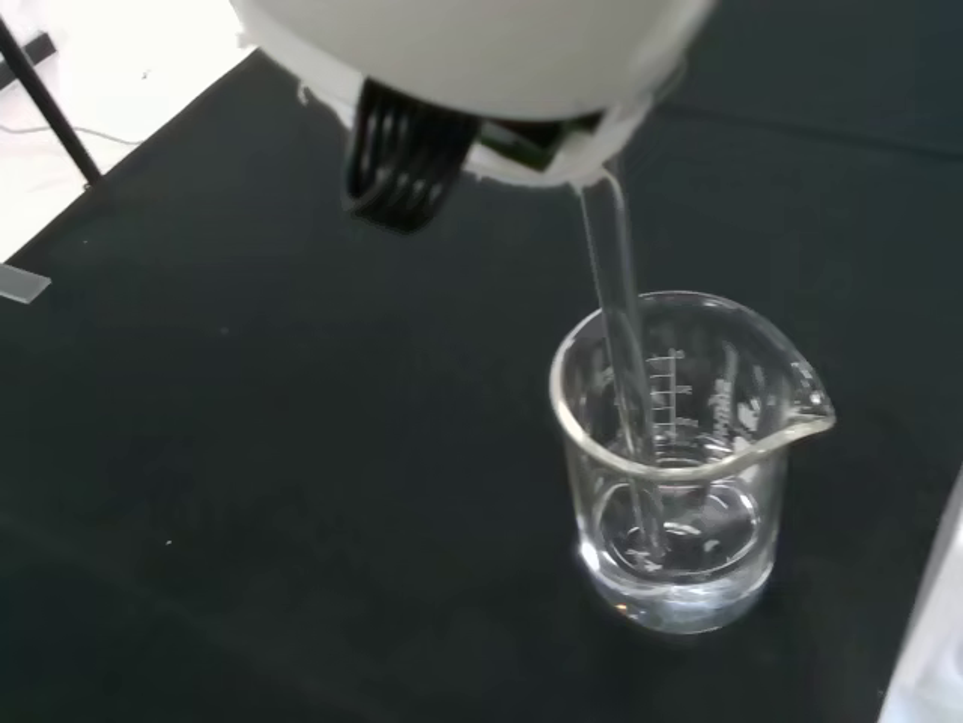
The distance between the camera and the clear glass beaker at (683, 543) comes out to 255 mm.
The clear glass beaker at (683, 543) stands 96 mm high.
